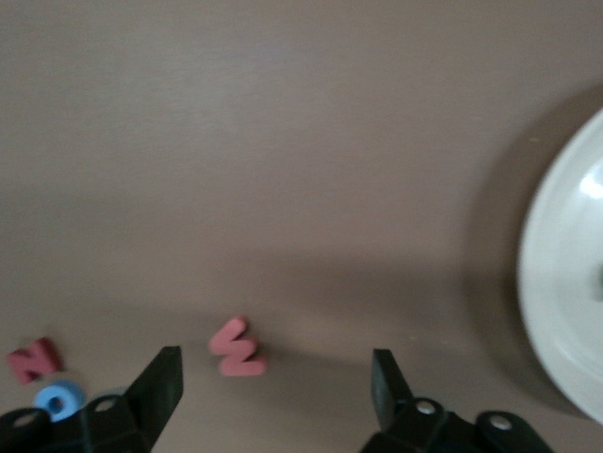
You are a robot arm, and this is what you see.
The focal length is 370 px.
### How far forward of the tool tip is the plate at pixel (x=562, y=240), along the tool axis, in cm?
3.5 centimetres.

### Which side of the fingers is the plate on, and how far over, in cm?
Right by 15.0 centimetres.

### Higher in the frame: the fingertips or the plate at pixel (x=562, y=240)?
The plate at pixel (x=562, y=240).

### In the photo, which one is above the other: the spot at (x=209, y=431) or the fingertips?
The fingertips.

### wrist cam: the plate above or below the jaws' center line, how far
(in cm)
Up by 4.9 centimetres.

